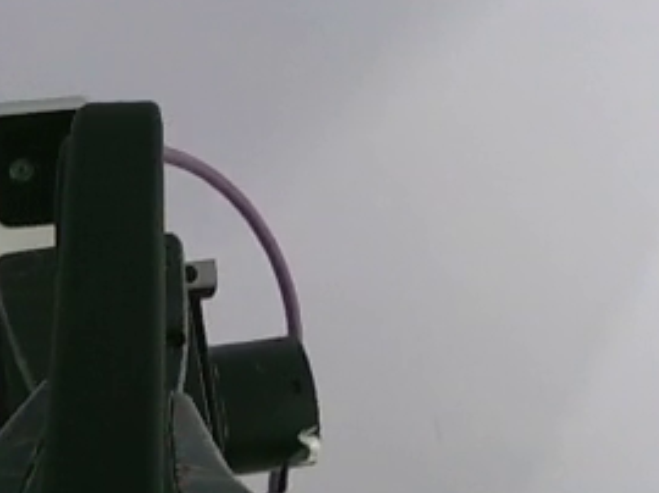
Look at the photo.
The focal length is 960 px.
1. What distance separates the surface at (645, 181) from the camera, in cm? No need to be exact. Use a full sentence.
Measured from the camera, the surface at (645, 181) is 93cm away.
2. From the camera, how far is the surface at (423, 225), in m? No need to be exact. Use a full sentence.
Seen from the camera, the surface at (423, 225) lies at a depth of 0.87m.
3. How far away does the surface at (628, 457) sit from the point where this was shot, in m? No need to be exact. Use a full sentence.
The range from the camera to the surface at (628, 457) is 1.01m.
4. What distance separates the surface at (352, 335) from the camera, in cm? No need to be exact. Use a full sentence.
The surface at (352, 335) lies at roughly 88cm from the camera.
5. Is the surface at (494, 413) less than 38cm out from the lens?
no
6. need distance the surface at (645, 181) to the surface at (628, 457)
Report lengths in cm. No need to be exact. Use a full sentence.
The direct distance between the surface at (645, 181) and the surface at (628, 457) works out to 28cm.
